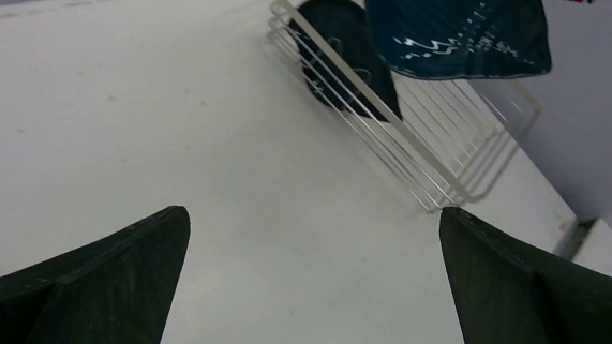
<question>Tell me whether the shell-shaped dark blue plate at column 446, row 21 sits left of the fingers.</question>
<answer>Nope.</answer>
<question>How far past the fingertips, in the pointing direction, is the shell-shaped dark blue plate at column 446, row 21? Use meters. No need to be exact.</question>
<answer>Roughly 0.25 m.</answer>
